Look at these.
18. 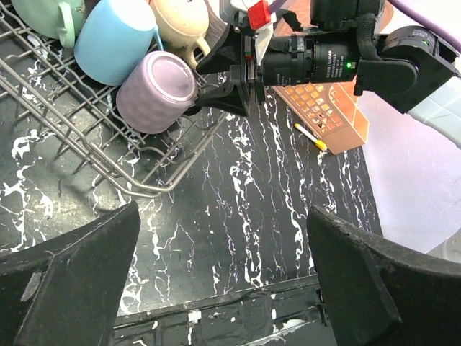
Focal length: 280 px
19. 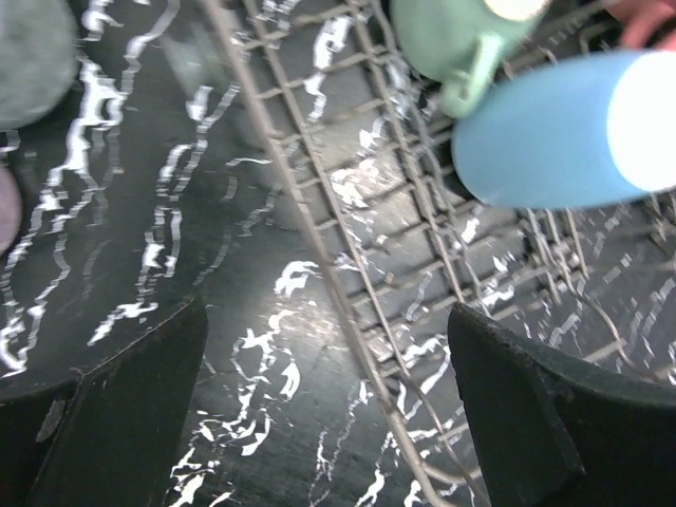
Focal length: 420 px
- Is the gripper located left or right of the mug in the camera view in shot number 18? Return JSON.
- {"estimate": "right"}
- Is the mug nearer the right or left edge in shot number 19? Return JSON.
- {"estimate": "right"}
